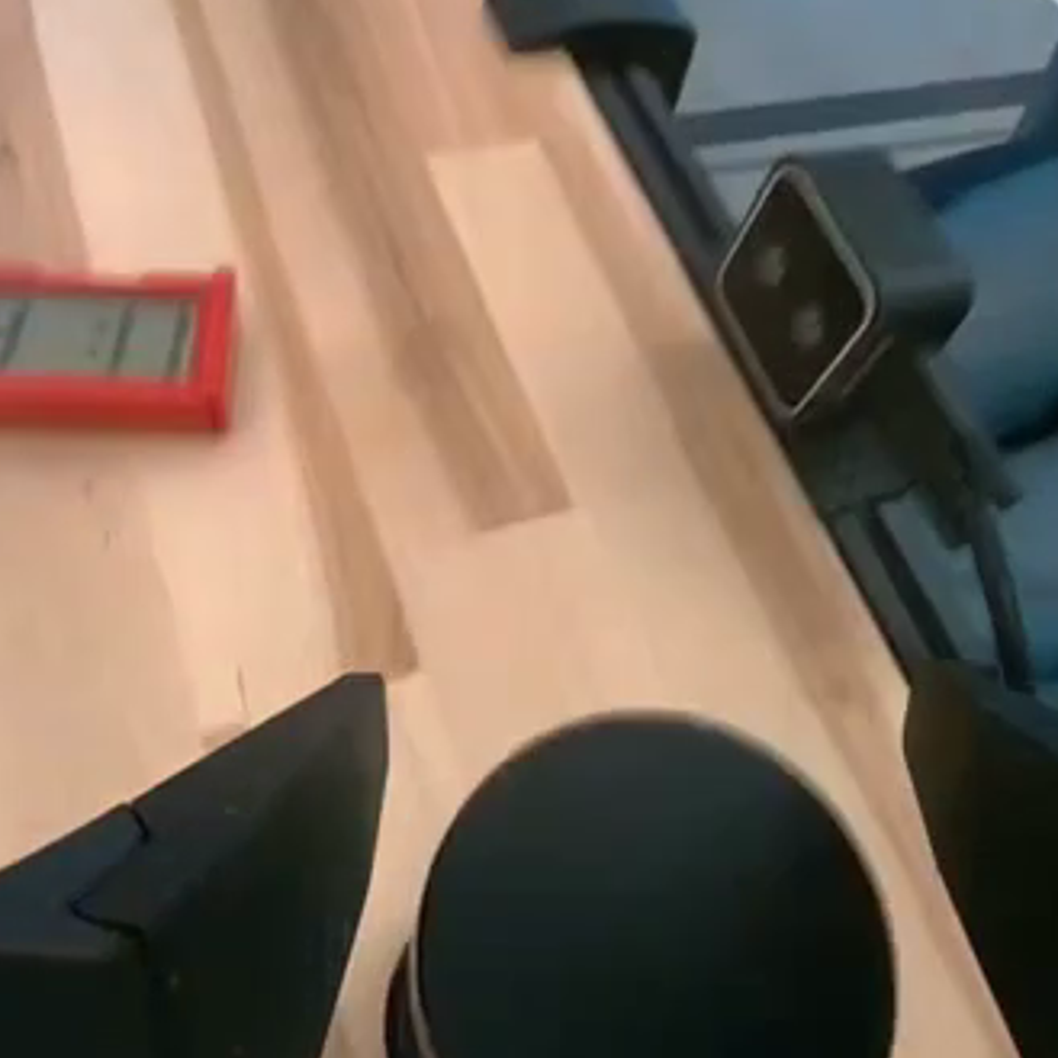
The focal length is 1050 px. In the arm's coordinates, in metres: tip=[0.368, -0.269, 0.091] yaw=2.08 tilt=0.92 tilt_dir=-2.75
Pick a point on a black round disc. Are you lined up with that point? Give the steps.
Black round disc: pixel (641, 921)
Spot straight below the gripper: (663, 708)
Error right in the image ≈ -0.005 m
Error up in the image ≈ -0.023 m
Image right, in the arm's axes = (cos(yaw), sin(yaw)) = (cos(2.08), sin(2.08)) = (-0.487, 0.873)
Image up, in the arm's axes = (-sin(yaw), cos(yaw)) = (-0.873, -0.487)
Move = error right × image right + error up × image up = -0.005 × (-0.487, 0.873) + (-0.023) × (-0.873, -0.487) = (0.023, 0.007) m
Target = tip + move = (0.368, -0.269) + (0.023, 0.007) = (0.391, -0.262) m
Distance to move = √(0.023² + 0.007²) = 0.024 m
Lined up (within 0.02 m)? 0.024 ≥ 0.02, so no
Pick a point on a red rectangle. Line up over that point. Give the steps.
Red rectangle: pixel (72, 342)
Spot straight below the gripper: (663, 708)
Error right in the image ≈ -0.105 m
Error up in the image ≈ 0.109 m
Image right, in the arm's axes = (cos(yaw), sin(yaw)) = (cos(2.08), sin(2.08)) = (-0.487, 0.873)
Image up, in the arm's axes = (-sin(yaw), cos(yaw)) = (-0.873, -0.487)
Move = error right × image right + error up × image up = -0.105 × (-0.487, 0.873) + 0.109 × (-0.873, -0.487) = (-0.044, -0.145) m
Target = tip + move = (0.368, -0.269) + (-0.044, -0.145) = (0.324, -0.414) m
Distance to move = √((-0.044)² + (-0.145)²) = 0.152 m
Lined up already (within 0.02 m)? 0.152 ≥ 0.02, so no
